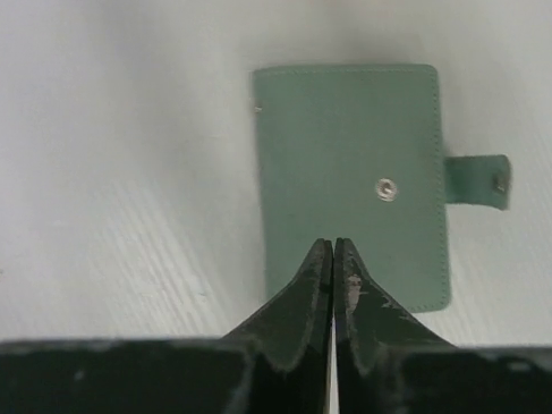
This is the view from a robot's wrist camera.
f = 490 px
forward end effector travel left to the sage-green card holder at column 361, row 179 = 5.2 centimeters
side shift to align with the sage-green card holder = 1.1 centimeters right
